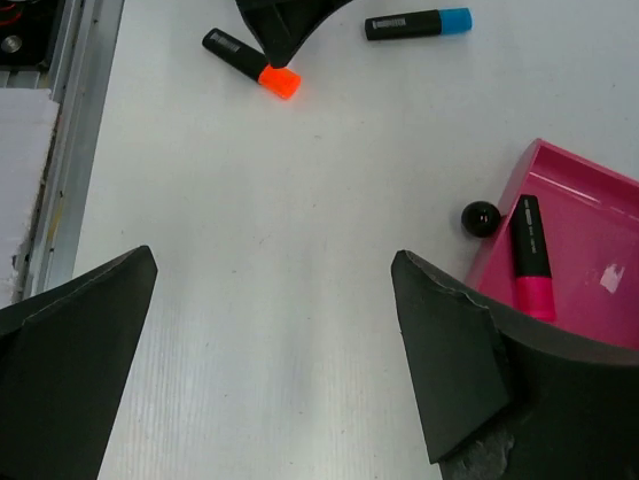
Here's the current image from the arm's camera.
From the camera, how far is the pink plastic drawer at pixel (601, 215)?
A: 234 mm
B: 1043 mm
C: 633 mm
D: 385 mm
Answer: D
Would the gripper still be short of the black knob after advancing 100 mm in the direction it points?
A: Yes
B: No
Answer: A
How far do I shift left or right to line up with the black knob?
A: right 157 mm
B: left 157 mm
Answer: A
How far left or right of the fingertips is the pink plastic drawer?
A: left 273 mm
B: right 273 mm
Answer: B
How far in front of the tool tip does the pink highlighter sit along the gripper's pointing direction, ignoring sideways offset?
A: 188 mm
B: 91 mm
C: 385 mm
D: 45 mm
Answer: B
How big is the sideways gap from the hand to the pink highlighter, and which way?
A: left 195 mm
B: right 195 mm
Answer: B
